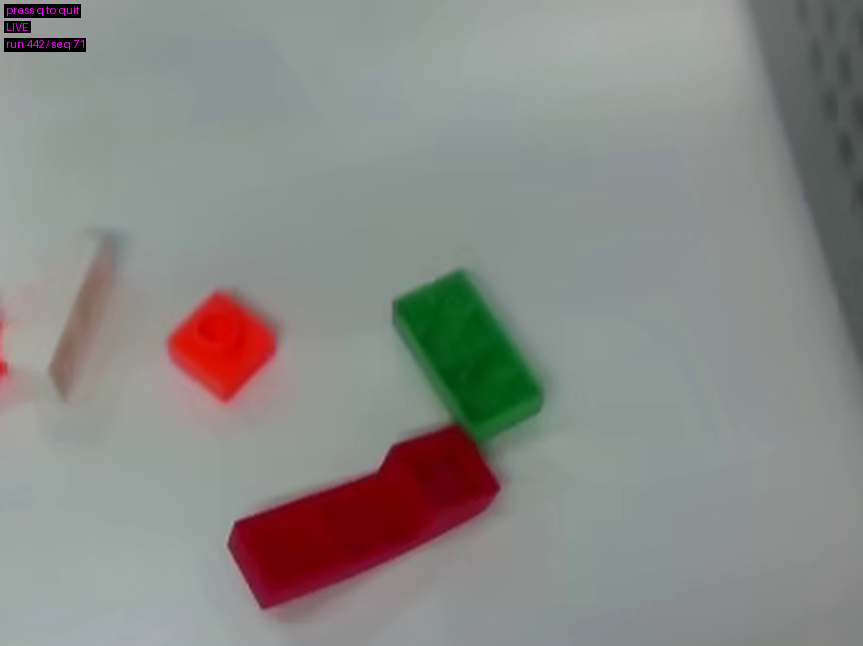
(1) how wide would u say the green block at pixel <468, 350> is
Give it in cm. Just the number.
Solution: 1.7
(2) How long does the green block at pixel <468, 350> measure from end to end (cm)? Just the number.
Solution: 3.3
